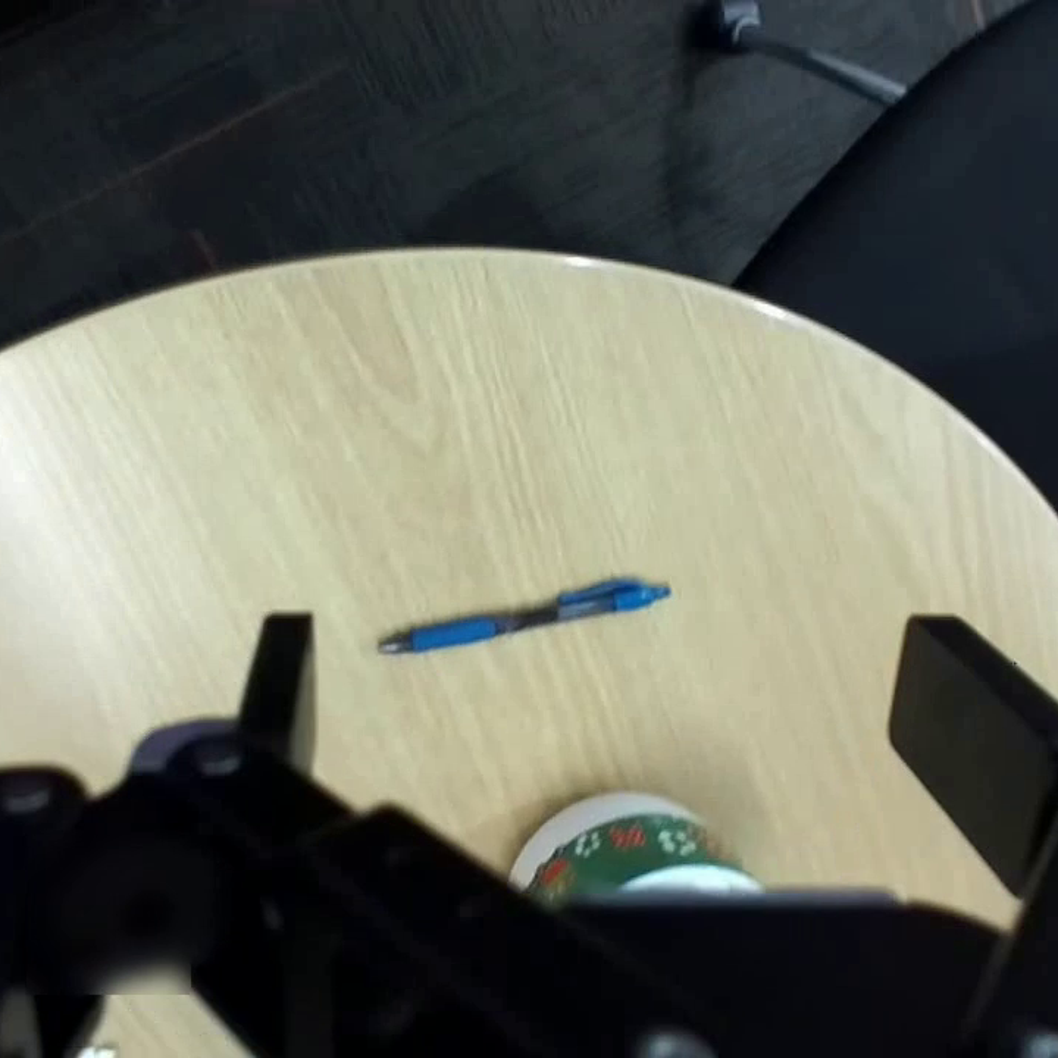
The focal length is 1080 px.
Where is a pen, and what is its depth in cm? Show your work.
Location: (525, 619)
Endpoints: (378, 646), (665, 586)
Apparent size = √((665 − 378)² + (646 − 586)²) = 293 px
Real size ≈ 14.0 cm
Distance = focal length × real size ÷ apparent size = 1080 × 14.0 ÷ 293 = 51.6 cm
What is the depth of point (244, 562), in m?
0.48
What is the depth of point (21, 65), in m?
1.03
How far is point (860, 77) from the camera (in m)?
1.13
